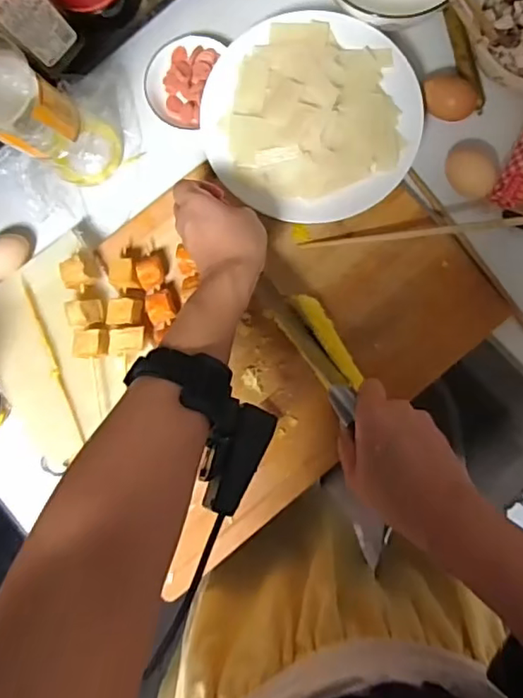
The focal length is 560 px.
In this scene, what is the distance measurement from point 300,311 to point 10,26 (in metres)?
0.355

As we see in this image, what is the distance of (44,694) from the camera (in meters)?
0.244

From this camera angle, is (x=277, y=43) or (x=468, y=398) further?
(x=468, y=398)

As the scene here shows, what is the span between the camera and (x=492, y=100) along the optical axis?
60.3 centimetres

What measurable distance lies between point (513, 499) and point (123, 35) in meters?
1.212

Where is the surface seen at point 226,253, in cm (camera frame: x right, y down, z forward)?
(-2.6, -7.4, 41.5)

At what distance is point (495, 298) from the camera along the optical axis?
52.7 cm

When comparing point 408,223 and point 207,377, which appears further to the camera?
point 408,223

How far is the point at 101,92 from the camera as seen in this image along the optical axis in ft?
1.844

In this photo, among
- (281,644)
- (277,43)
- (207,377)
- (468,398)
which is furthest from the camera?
(468,398)

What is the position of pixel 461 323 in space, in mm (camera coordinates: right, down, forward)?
(189, -27, 523)

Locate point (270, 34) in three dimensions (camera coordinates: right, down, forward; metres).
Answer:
(0.008, -0.306, 0.498)

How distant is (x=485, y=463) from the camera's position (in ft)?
4.259

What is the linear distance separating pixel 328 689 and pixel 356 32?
1.685 ft

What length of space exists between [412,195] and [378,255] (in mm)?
71

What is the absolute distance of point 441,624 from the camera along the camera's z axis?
1.485 feet

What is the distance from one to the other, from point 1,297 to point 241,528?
318mm

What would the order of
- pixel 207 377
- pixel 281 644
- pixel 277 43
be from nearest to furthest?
1. pixel 207 377
2. pixel 281 644
3. pixel 277 43

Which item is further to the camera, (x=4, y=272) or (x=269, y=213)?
(x=4, y=272)

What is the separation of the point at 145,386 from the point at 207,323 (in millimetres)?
61

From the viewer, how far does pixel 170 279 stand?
55.8cm

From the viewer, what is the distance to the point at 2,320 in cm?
56.9

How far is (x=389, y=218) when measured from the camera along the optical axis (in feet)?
1.741
